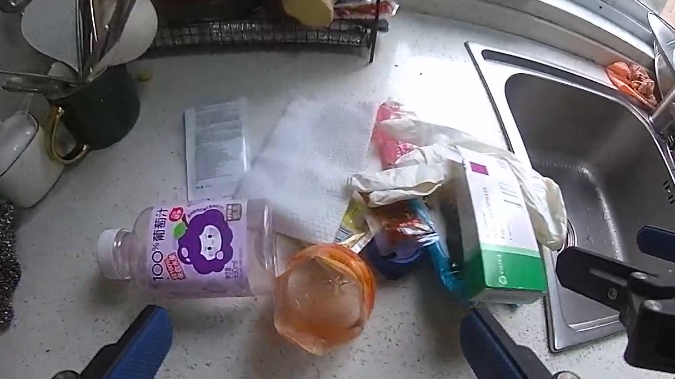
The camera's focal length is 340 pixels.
1. To slide the printed leaflet to the nearest side edge of the photo, which way should it move, right or left?
Left.
2. If you tore the picture into two strips with a vertical tear separating the utensil cup at <103, 101> from the orange plastic cup at <324, 304>, which strip would the utensil cup at <103, 101> be on, the left or right strip?
Left.
3. Which way should the camera turn, left or right, for the utensil cup at <103, 101> to still be visible after whatever is at the centre of the current view has left the frame?
Left.
4. If the arm on the image's left takes whichever of the two is further left, which does it take, the white glove or the printed leaflet?
The printed leaflet.
5. Which way does the purple grape juice bottle at <191, 249> travel if it's shoved outward, away from the photo's middle, right or left?
Left.
6. In a horizontally flipped copy of this photo, which side of the purple grape juice bottle at <191, 249> would the white glove be on: right or left?
Left.
